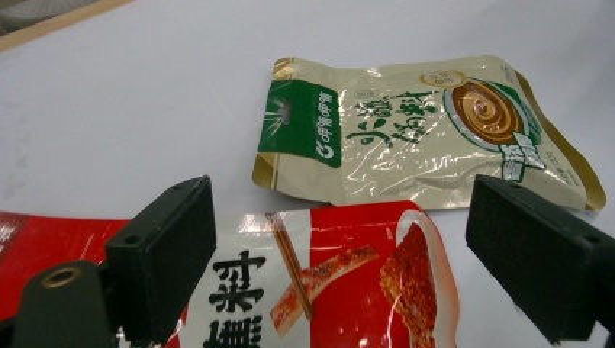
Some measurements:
Prompt: So how far away from us is the spot at pixel (319, 158) in this picture?
Response: The estimated depth of the spot at pixel (319, 158) from the camera is 18.0 cm.

Prompt: What is the direct line distance between the spot at pixel (319, 158) and the red pouch near (319, 289)?
Response: Measured point to point, the spot at pixel (319, 158) and the red pouch near (319, 289) are 7.5 cm apart.

Prompt: How far is the red pouch near (319, 289) from where the picture was taken?
Response: The camera depth at the red pouch near (319, 289) is 13.1 cm.

Prompt: Okay, how far behind the spot at pixel (578, 239) does the spot at pixel (58, 205) sit?
Response: The range offset of the spot at pixel (58, 205) beyond the spot at pixel (578, 239) is 12.4 cm.

Prompt: Which of these two is further from the camera: the spot at pixel (102, 23), the spot at pixel (182, 263)?
Response: Of the spot at pixel (102, 23) and the spot at pixel (182, 263), the more distant from the viewpoint is the spot at pixel (102, 23).

Prompt: The spot at pixel (586, 238) and the spot at pixel (200, 139): which of them is farther from the lens?
Response: Checking the spot at pixel (586, 238) against the spot at pixel (200, 139), the farther from the camera turns out to be the spot at pixel (200, 139).

